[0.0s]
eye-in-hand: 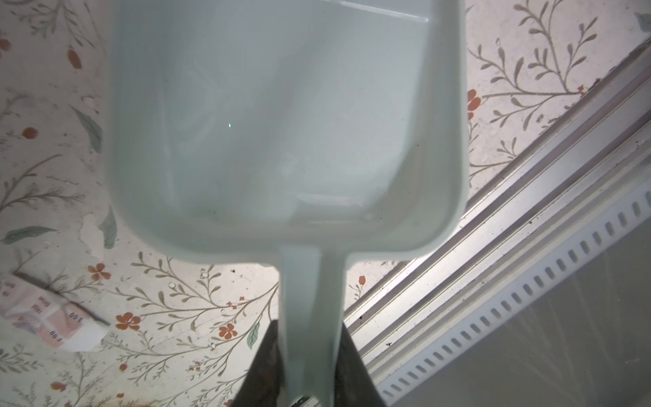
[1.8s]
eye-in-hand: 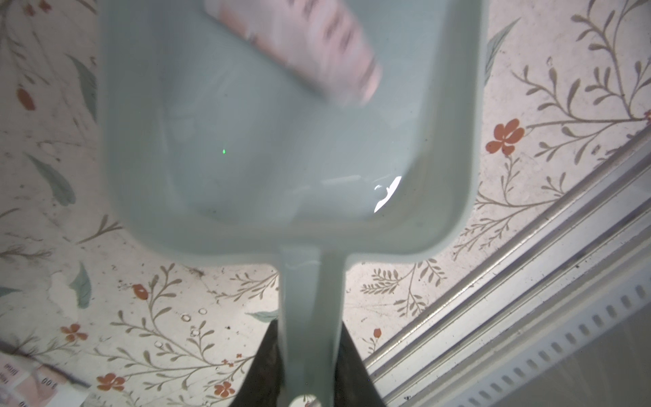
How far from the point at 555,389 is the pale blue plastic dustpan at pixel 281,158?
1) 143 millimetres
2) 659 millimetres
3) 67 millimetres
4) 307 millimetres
4
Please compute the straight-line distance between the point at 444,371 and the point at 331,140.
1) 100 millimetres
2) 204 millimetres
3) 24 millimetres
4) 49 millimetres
2
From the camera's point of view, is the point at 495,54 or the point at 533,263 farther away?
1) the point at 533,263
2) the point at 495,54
1
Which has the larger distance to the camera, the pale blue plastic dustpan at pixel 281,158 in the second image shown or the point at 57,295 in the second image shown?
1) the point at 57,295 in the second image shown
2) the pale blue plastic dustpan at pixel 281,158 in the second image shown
1
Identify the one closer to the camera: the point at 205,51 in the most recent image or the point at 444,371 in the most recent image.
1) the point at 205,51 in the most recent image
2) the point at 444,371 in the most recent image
1
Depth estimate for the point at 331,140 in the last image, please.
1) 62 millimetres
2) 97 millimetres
2
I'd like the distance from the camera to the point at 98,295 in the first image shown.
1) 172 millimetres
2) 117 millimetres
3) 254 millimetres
1
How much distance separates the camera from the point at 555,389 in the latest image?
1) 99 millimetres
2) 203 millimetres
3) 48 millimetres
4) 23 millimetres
2
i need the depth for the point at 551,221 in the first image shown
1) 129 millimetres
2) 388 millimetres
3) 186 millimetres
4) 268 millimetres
3
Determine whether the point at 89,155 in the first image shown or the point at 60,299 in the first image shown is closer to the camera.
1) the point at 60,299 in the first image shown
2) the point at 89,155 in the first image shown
2
